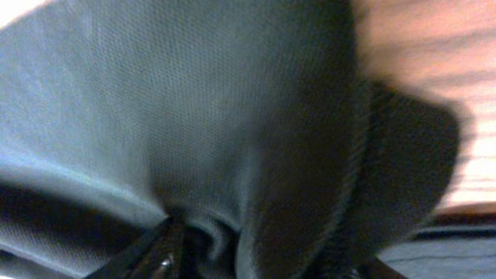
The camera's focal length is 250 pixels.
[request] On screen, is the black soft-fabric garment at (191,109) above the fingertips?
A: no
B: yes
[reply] B: yes
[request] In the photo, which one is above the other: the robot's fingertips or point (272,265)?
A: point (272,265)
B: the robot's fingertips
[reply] B: the robot's fingertips
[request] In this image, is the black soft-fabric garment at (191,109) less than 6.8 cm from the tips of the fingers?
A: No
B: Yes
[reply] B: Yes
